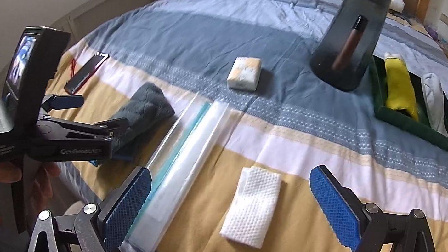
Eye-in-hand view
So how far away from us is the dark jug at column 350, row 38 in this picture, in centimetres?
29.0 cm.

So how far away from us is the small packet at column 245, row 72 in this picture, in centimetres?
38.7 cm.

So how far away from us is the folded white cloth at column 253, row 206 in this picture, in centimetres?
23.4 cm.

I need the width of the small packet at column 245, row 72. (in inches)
2.4 in.

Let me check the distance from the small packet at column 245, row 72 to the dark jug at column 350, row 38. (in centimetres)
22.0 cm.

